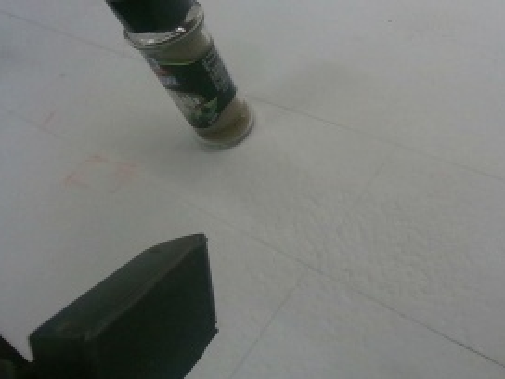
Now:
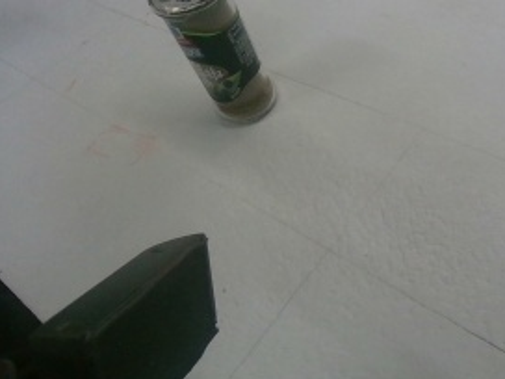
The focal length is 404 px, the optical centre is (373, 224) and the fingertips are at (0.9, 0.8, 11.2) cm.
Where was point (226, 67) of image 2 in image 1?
[203, 94]
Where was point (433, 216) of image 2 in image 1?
[410, 228]
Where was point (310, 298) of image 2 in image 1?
[293, 314]
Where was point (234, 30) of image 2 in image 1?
[209, 58]
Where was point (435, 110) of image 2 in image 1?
[407, 126]
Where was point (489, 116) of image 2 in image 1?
[459, 130]
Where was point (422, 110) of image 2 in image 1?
[395, 127]
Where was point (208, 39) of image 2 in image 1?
[184, 68]
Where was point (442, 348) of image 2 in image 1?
[423, 356]
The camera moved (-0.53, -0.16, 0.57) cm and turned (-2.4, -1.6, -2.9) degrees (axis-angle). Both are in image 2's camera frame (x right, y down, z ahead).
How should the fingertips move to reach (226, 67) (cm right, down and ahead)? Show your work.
Same point in image 1: (203, 94)
Lens distortion: small
Without the rotation = (203, 94) rotated by (2.4, 1.6, 2.9) degrees = (221, 68)
Shift in x = 221 - 226 = -5 px, too small to triangulate
Depth by eye ≈ 22.3 cm
Right of the camera = (x - centre x) × depth / focal length = (226 - 373) × 22.3 / 404 = -8.1 cm
Down from the camera = (y - centre y) × depth / focal length = (67 - 224) × 22.3 / 404 = -8.7 cm
Offset = (right, down, depth) - fingertips = (-8.1, -8.7, 22.3) - (0.9, 0.8, 11.2) = (-9.0, -9.5, 11.1) cm
Between the fingers? no
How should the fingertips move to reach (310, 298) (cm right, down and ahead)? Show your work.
Same point in image 1: (293, 314)
Lens distortion: small
Without the rotation = (293, 314) rotated by (2.4, 1.6, 2.9) degrees = (301, 292)
Shift in x = 301 - 310 = -9 px, too small to triangulate
Depth by eye ≈ 19.0 cm
Right of the camera = (x - centre x) × depth / focal length = (310 - 373) × 19.0 / 404 = -3.0 cm
Down from the camera = (y - centre y) × depth / focal length = (298 - 224) × 19.0 / 404 = 3.5 cm
Offset = (right, down, depth) - fingertips = (-3.0, 3.5, 19.0) - (0.9, 0.8, 11.2) = (-3.9, 2.7, 7.8) cm
Between the fingers? no
